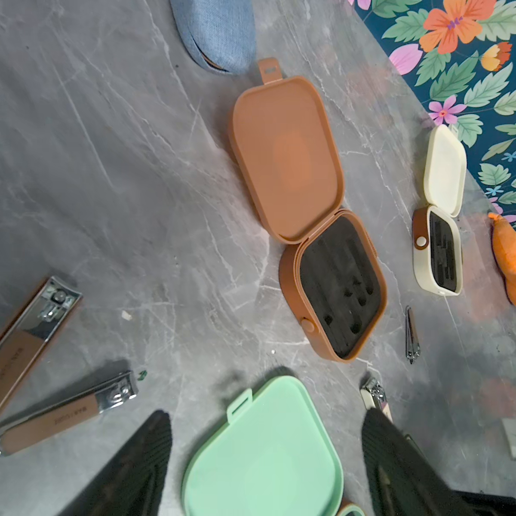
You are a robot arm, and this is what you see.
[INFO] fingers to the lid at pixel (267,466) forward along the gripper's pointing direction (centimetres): 5.7
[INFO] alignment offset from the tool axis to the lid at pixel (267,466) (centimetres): left by 0.4, down by 12.4
